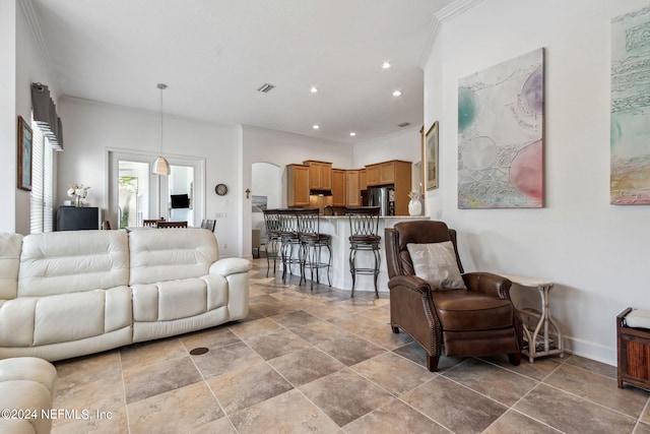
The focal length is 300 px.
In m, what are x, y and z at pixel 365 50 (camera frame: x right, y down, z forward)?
(0.52, -2.17, 3.95)

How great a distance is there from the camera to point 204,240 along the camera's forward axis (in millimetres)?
3283

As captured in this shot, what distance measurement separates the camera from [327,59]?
4.18m

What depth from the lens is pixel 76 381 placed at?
203 centimetres

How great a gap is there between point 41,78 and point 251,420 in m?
4.84

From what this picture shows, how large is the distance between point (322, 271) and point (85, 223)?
3885 millimetres

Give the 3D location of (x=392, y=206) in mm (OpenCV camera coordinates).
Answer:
(1679, -253, 7527)

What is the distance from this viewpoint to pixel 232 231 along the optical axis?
281 inches

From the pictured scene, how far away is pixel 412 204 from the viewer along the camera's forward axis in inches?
171

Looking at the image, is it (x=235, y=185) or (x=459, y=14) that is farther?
(x=235, y=185)

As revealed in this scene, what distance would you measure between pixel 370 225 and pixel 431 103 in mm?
1810

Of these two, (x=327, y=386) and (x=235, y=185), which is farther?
(x=235, y=185)

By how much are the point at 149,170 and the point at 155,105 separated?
131cm

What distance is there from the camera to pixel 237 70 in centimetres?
449

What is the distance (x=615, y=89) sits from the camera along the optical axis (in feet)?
7.13

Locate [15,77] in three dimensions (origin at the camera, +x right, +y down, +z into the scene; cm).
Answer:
(-289, -130, 283)

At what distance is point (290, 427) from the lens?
5.21 feet

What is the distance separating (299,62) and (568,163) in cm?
343

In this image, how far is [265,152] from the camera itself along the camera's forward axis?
745 centimetres

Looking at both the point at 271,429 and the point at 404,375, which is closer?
the point at 271,429

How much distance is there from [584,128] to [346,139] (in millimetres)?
6466

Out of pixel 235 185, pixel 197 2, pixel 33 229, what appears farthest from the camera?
pixel 235 185

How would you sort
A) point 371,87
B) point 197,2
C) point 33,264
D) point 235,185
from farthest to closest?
point 235,185 > point 371,87 > point 197,2 > point 33,264
